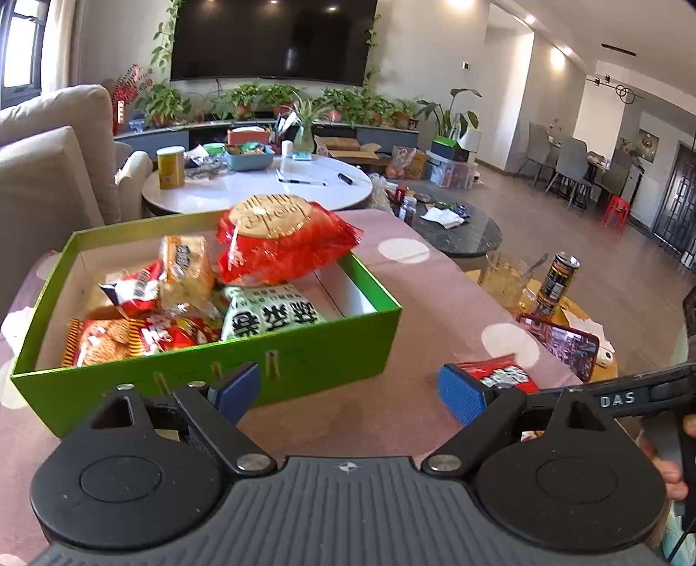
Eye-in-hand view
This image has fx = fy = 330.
> Let me know the depth of the television seen at (270, 39).
178.0 centimeters
> How much distance separates the camera from the point at (356, 416)?
21.8 centimeters
> In this picture, how far from the camera is the big red biscuit bag seen at (283, 240)?
25.2 centimeters
